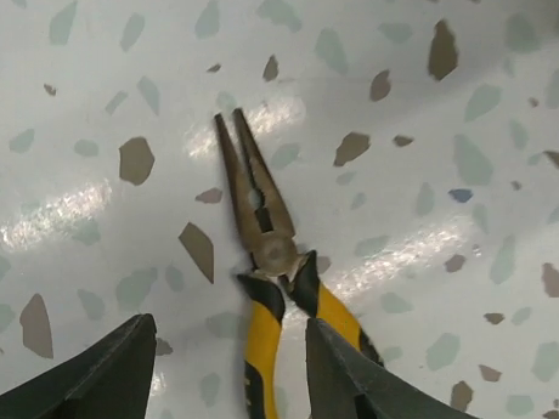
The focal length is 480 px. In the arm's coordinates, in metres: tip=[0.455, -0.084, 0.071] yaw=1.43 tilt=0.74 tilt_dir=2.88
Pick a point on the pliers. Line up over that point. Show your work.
Pliers: pixel (267, 306)
Spot straight below the gripper: (219, 291)
Offset right in the image: about 0.020 m
Offset up in the image: about -0.005 m
Image right, in the arm's axes = (cos(yaw), sin(yaw)) = (cos(1.43), sin(1.43)) = (0.140, 0.990)
Image up, in the arm's axes = (-sin(yaw), cos(yaw)) = (-0.990, 0.140)
Move = offset right * image right + offset up * image up = 0.020 * (0.140, 0.990) + (-0.005) * (-0.990, 0.140) = (0.008, 0.019) m
Target = tip + move = (0.455, -0.084) + (0.008, 0.019) = (0.463, -0.065) m
Length of the move = sqrt(0.008^2 + 0.019^2) = 0.021 m
Already lined up (within 0.02 m)? 0.021 >= 0.02, so no
